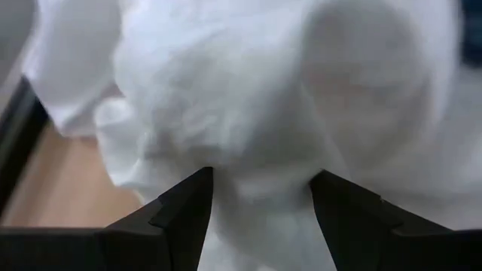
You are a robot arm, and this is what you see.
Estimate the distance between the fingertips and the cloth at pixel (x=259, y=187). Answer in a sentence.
The cloth at pixel (x=259, y=187) lies roughly 0.007m from the fingertips.
